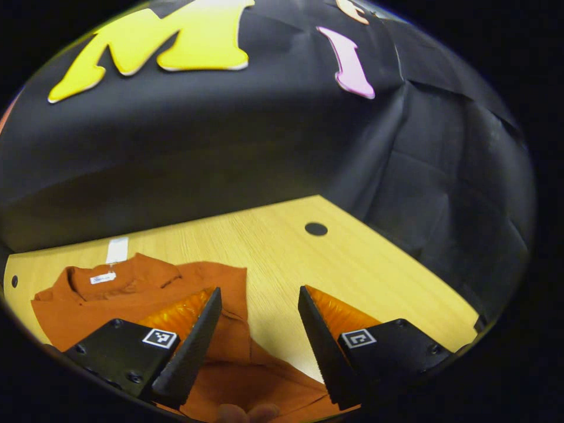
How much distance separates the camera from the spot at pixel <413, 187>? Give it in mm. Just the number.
581
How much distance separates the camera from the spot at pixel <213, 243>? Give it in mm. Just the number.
350
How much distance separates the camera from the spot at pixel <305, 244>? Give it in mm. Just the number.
370
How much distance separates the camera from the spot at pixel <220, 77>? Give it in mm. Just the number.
225
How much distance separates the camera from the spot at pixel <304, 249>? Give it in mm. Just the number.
358
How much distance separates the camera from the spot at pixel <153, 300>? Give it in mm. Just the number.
203
